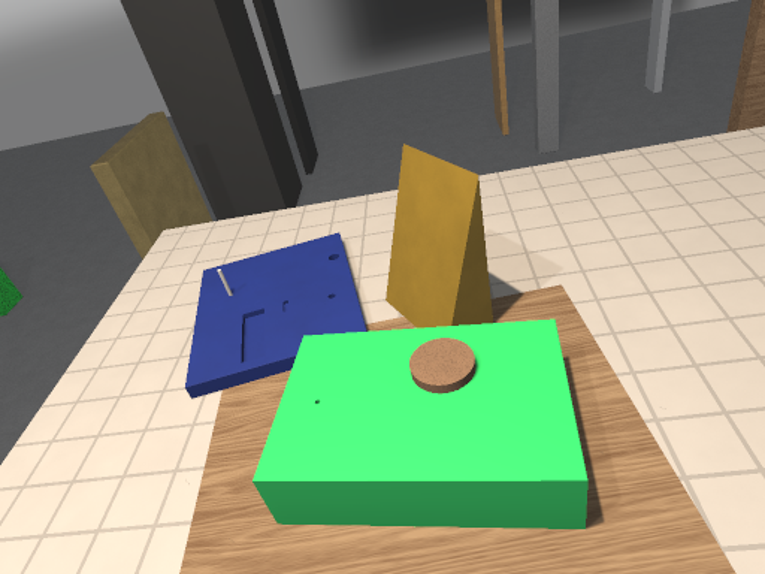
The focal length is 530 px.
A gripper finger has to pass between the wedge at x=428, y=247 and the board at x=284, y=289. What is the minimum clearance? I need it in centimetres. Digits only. 2.9
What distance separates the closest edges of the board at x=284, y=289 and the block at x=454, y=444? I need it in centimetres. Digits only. 2.3
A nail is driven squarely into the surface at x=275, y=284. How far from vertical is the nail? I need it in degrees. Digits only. 0
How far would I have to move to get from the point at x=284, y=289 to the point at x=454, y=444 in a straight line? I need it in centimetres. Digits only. 32.6
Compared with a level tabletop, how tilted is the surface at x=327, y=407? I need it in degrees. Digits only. 1
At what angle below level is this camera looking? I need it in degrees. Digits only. 36
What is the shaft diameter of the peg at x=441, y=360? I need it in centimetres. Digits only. 5.1
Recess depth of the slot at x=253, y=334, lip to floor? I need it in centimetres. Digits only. 0.7
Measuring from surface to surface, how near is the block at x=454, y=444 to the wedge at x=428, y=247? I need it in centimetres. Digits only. 2.4
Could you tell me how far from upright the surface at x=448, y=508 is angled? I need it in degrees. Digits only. 0
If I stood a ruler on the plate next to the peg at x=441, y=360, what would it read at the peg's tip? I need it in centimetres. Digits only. 0.9
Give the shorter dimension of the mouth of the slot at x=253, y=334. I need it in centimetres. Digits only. 2.5
